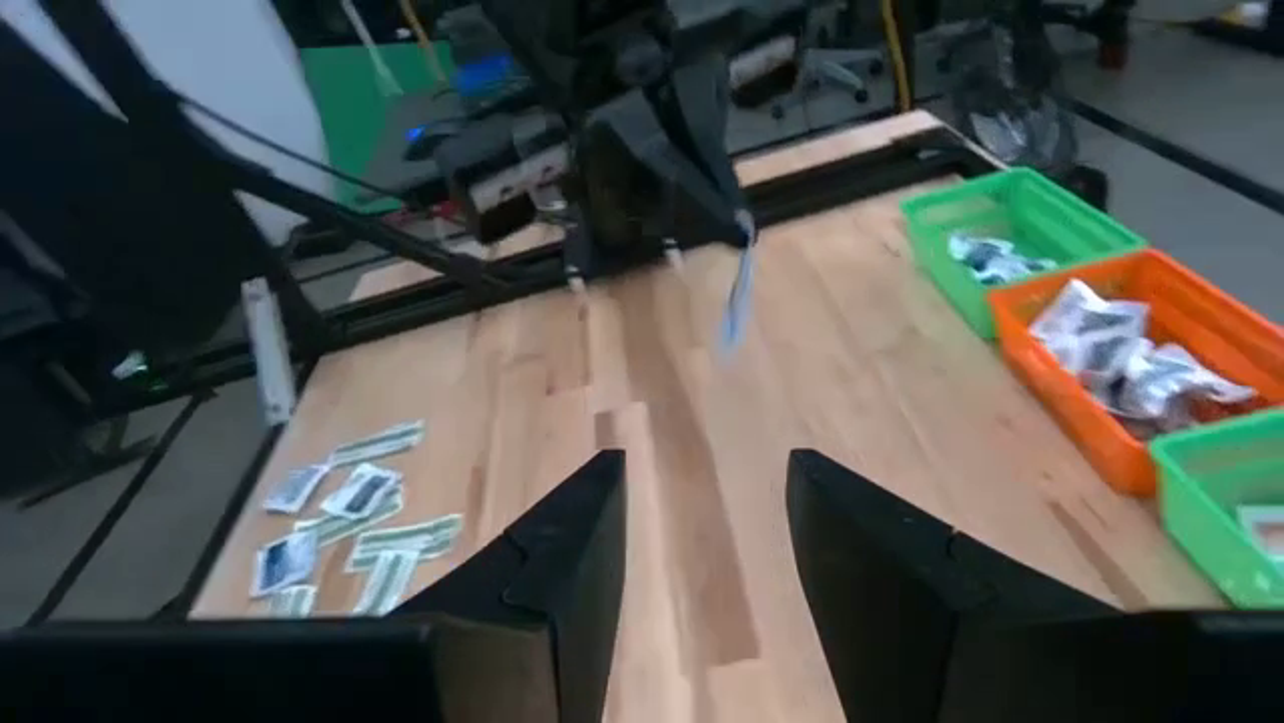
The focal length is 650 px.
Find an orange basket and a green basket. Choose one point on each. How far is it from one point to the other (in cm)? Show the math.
Orange basket: at (1200, 320), depth: about 39.2 cm
Green basket: at (1218, 460), depth: about 31.7 cm
Difference in the image plane: about 9.2 cm
Depth difference = 39.2 - 31.7 = 7.5 cm
Total distance = sqrt(difference in the image plane^2 + depth difference^2) = sqrt(9.2^2 + 7.5^2) = 11.9 cm
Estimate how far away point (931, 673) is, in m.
0.061
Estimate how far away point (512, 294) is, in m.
0.711
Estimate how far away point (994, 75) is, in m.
1.928
